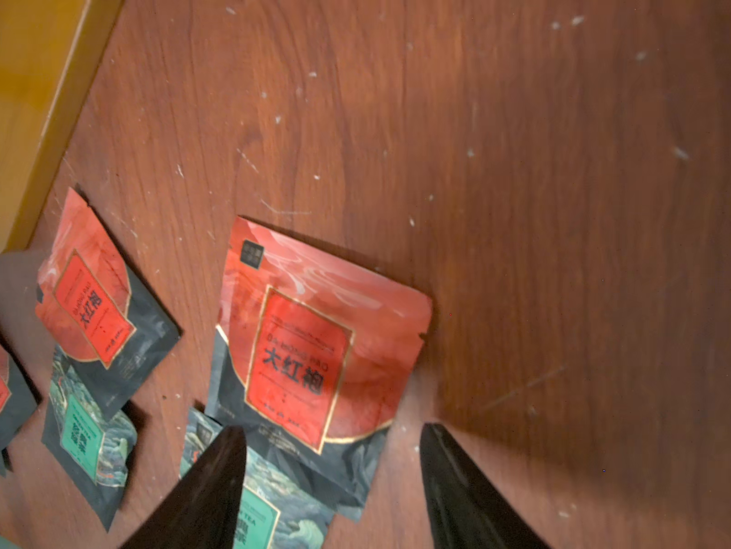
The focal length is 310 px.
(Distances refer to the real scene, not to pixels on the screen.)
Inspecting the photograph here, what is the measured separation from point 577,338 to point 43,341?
0.269m

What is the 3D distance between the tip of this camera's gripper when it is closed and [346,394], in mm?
19

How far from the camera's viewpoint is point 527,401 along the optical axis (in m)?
0.102

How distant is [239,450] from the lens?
0.296 feet

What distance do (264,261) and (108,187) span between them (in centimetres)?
8.8

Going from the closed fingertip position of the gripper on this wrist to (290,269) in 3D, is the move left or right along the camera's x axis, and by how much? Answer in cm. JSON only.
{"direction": "left", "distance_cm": 1.9}

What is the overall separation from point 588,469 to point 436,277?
0.070 m

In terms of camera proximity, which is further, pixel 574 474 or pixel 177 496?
pixel 574 474

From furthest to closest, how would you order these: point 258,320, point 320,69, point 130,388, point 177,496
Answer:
point 130,388
point 258,320
point 320,69
point 177,496

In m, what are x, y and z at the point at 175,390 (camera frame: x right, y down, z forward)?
(-0.096, 0.054, 0.146)

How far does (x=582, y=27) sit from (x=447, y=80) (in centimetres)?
3.1

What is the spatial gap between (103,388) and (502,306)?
201 millimetres

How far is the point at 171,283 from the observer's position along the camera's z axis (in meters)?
0.131

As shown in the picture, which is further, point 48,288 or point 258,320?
point 48,288

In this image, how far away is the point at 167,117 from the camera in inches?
4.46

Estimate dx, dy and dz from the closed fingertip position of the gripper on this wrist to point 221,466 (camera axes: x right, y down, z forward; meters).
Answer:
(-0.027, -0.004, -0.021)

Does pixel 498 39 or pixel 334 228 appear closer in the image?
pixel 498 39

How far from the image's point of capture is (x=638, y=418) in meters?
0.095

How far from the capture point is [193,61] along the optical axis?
10.6 centimetres

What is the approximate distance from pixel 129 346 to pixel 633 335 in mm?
200

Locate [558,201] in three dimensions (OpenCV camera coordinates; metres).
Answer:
(0.051, -0.018, 0.088)

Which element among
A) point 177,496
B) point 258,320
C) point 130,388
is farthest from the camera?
point 130,388

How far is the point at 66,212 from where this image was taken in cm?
13.8

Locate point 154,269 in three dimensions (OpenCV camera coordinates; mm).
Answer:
(-98, -2, 132)

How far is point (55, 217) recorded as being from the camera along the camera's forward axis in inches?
5.67

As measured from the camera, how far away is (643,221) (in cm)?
8.5

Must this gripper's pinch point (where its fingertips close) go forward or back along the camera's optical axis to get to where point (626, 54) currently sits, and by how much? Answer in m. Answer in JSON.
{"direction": "back", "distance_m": 0.018}
